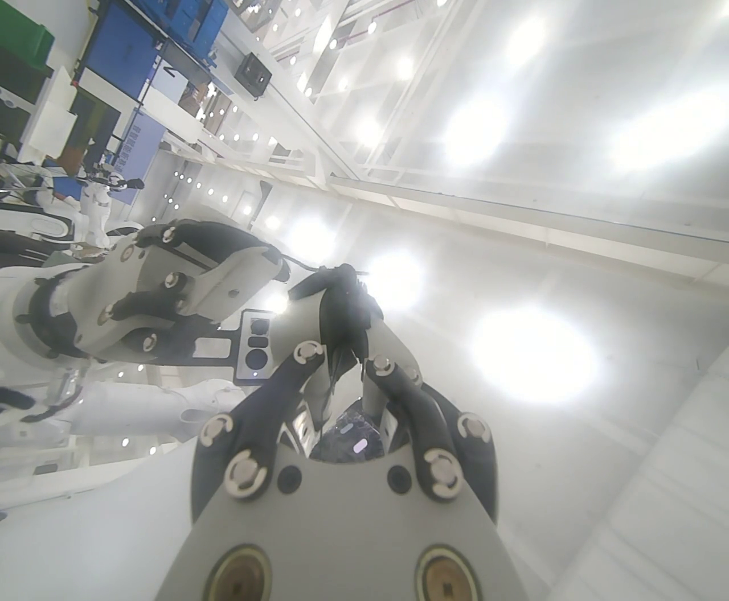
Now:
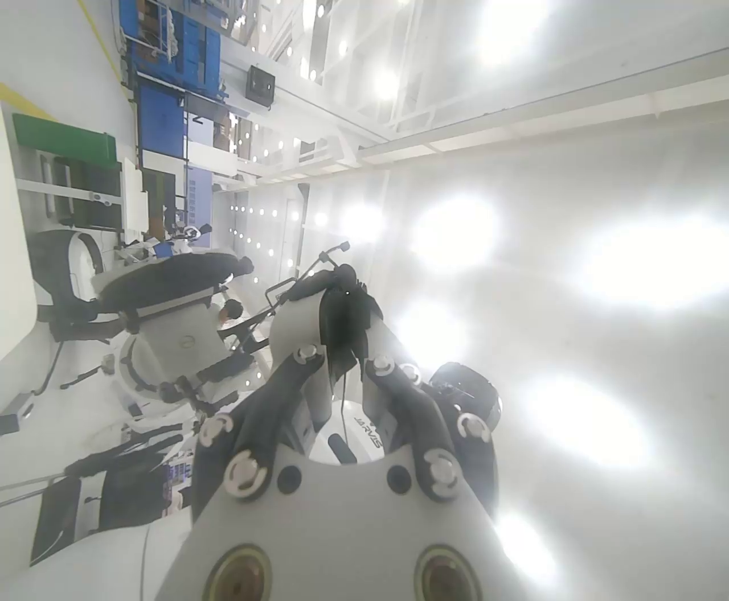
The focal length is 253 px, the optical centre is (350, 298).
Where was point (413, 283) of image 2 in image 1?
hidden
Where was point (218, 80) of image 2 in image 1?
[211, 47]
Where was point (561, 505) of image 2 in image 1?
hidden
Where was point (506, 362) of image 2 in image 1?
hidden
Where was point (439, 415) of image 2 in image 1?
on the gripper
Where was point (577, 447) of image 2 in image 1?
hidden
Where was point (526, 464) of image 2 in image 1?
hidden
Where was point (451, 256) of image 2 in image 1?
[383, 299]
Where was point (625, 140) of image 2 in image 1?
[524, 253]
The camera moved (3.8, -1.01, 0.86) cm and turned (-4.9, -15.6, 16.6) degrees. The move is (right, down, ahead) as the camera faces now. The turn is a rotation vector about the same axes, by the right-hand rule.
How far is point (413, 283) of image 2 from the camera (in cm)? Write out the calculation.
Same point in image 1: hidden, so can't triangulate
Depth ≈ 493.4 cm
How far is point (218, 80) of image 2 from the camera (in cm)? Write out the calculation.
Same point in image 1: (211, 47)
Lens distortion: small
Corrected for the turn = (211, 47) rotated by (4.9, 15.6, -16.6) degrees = (221, 80)
Shift in x = 221 - 218 = 3 px, too small to triangulate
Depth ≈ 447.0 cm
